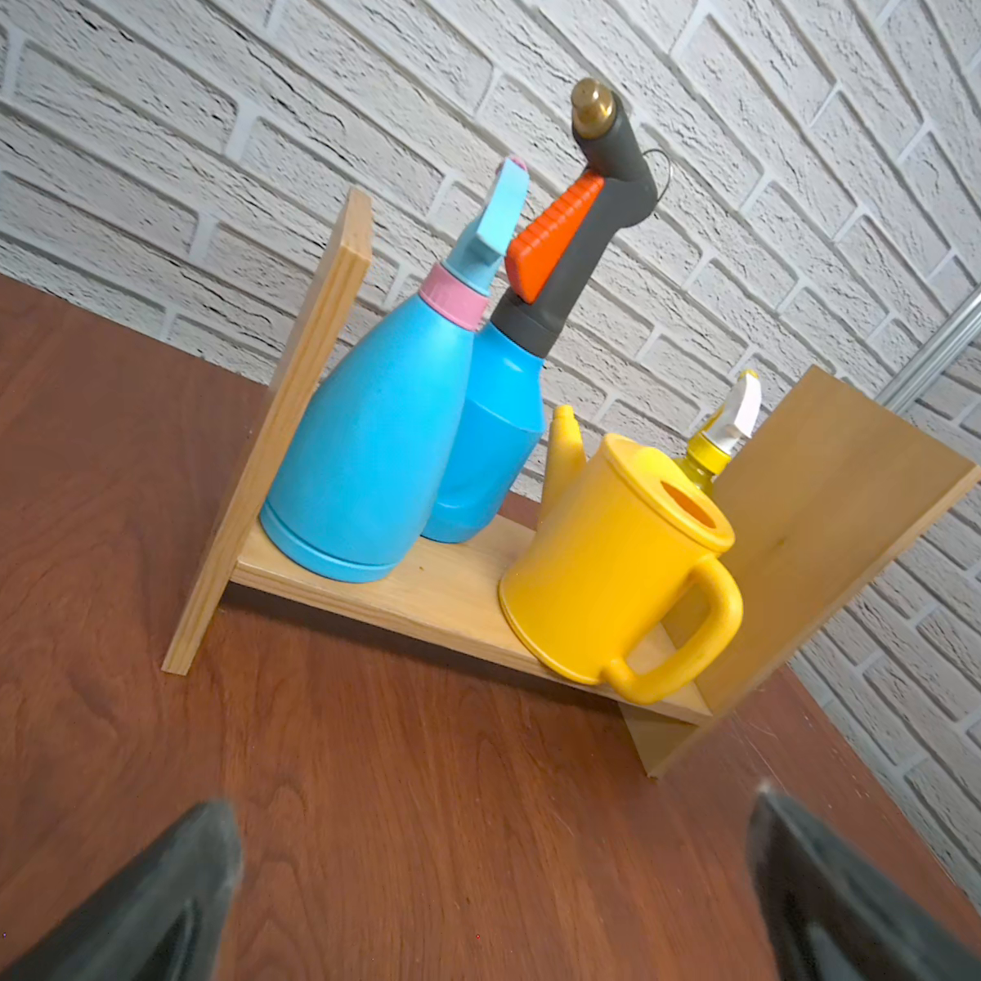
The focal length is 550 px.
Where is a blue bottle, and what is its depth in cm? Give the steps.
Pixel: (354, 492)
Opposite edges: (318, 573), (475, 220)
Apparent span = √((475 − 318)² + (573 − 220)²) = 386 px
Real span ≈ 17.4 cm
Distance from the camera = focal length × real span / apparent span = 550 × 17.4 / 386 = 24.8 cm
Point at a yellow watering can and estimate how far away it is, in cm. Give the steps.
Pixel: (632, 539)
Opposite edges: (587, 683), (669, 459)
Apparent span = √((669 − 587)² + (683 − 459)²) = 239 px
Real span ≈ 14.0 cm
Distance from the camera = focal length × real span / apparent span = 550 × 14.0 / 239 = 32.2 cm
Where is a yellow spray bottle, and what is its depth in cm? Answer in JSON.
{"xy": [718, 441], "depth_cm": 41.0}
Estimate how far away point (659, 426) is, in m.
0.777
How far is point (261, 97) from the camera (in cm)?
46.5
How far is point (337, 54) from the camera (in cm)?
46.1
